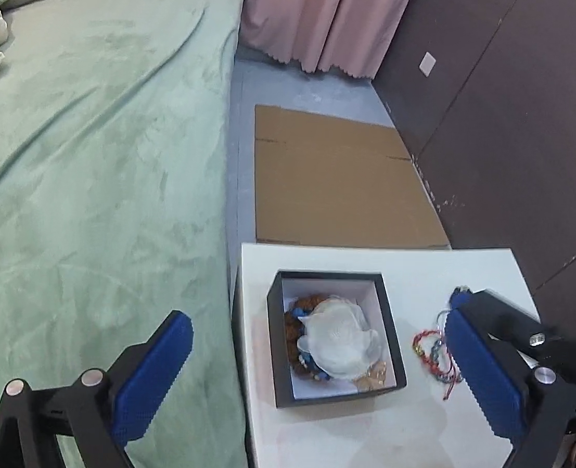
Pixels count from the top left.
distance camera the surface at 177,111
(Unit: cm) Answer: Approx. 47.9 cm.
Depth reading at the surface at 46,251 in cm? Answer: Approx. 28.9 cm.
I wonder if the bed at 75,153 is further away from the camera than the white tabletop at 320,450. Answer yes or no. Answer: Yes.
